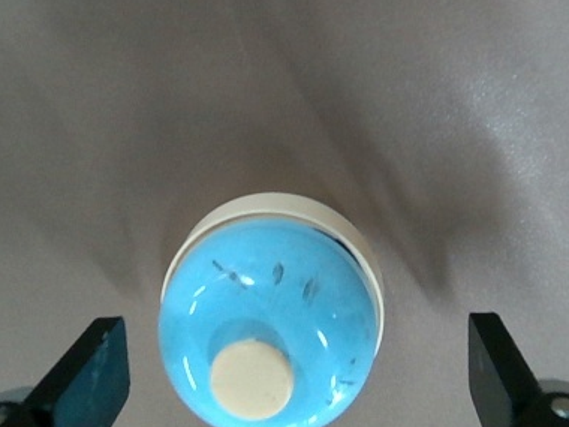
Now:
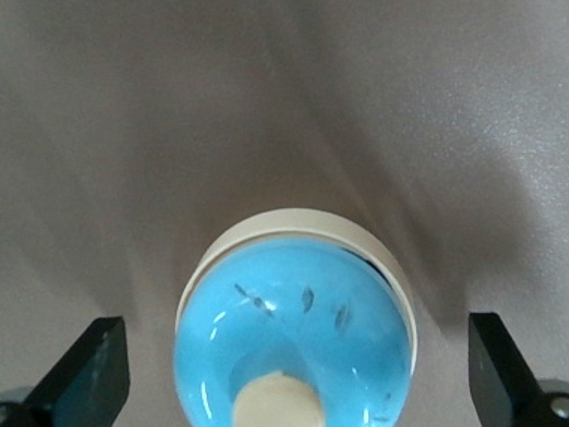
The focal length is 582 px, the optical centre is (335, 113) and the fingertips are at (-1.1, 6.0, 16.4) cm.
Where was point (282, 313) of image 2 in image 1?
[255, 286]
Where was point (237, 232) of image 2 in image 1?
[219, 214]
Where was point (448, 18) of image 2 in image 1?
[429, 12]
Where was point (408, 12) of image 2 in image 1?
[391, 6]
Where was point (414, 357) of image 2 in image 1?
[381, 326]
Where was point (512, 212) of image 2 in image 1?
[493, 191]
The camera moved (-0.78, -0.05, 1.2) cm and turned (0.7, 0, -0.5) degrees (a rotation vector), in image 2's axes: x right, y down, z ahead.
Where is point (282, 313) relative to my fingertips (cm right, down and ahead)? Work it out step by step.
Match in image 1: (255, 286)
Lens distortion: small
Without the rotation = (255, 286) rotated by (-0.7, 0, 0.5) degrees = (253, 293)
Disparity in x = 253 − 282 = -29 px
Pixels from centre = 253 − 335 = -82 px
Depth = (focal length × move right − pixels from centre × move ahead) / disparity = (582 × (-0.78) − (-82) × 1.2) / (-29) = (-453.96 − (-98.4)) / (-29) = -355.56 / (-29) = 12.3 cm
Right of the camera = (x − centre x) × depth / focal length = (282 − 335) × 12.3 / 582 = -1.1 cm
Down from the camera = (y − centre y) × depth / focal length = (313 − 113) × 12.3 / 582 = 4.2 cm
From the fingertips = (right, down, depth) − fingertips = (-1.1, 4.2, 12.3) − (-1.1, 6.0, 16.4) = (0.0, -1.8, -4.1) cm
Between the fingers? no
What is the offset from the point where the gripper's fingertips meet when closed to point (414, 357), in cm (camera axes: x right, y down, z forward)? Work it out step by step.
Match in image 1: (381, 326)
Lens distortion: small
Without the rotation = (381, 326) rotated by (-0.7, 0, 0.5) degrees = (379, 334)
Disparity in x = 379 − 414 = -35 px
Pixels from centre = 379 − 335 = 44 px
Depth = (focal length × move right − pixels from centre × move ahead) / disparity = (582 × (-0.78) − 44 × 1.2) / (-35) = (-453.96 − 52.8) / (-35) = -506.76 / (-35) = 14.5 cm
Right of the camera = (x − centre x) × depth / focal length = (414 − 335) × 14.5 / 582 = 2.0 cm
Down from the camera = (y − centre y) × depth / focal length = (357 − 113) × 14.5 / 582 = 6.1 cm
From the fingertips = (right, down, depth) − fingertips = (2.0, 6.1, 14.5) − (-1.1, 6.0, 16.4) = (3.1, 0.1, -1.9) cm
Between the fingers? maybe
